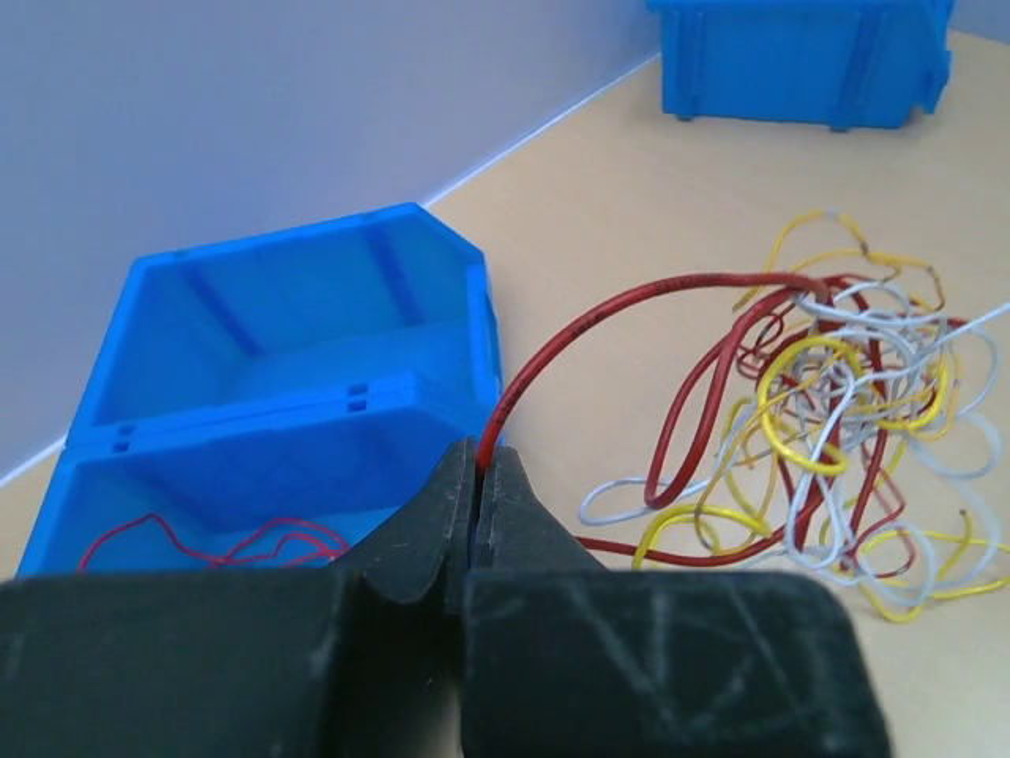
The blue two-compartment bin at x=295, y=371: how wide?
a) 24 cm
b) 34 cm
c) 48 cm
a) 24 cm
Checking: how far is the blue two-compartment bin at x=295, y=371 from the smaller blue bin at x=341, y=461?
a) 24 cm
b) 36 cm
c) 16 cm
c) 16 cm
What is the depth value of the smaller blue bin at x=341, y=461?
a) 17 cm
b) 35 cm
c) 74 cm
b) 35 cm
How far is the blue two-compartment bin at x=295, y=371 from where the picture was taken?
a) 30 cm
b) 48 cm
b) 48 cm
